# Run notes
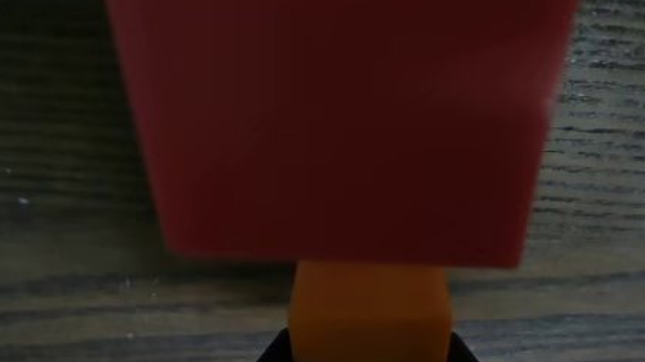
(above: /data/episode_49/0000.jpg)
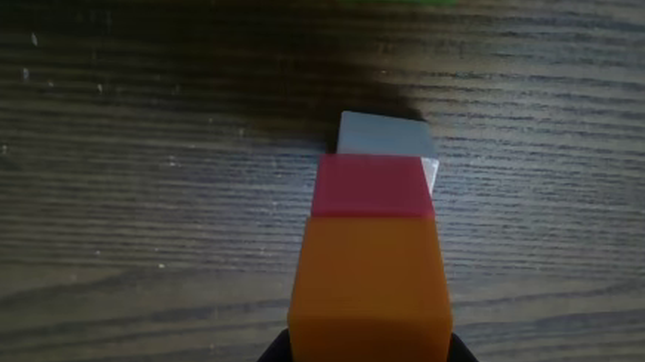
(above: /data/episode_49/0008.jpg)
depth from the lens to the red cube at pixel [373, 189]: 4.0 in
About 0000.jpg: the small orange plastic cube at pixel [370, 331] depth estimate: 3.1 in
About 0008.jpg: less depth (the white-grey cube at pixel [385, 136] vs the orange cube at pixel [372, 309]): the orange cube
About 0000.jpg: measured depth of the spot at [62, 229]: 4.2 in
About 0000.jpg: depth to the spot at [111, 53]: 3.3 in
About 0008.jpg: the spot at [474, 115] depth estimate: 5.5 in
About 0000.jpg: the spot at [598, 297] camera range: 3.9 in
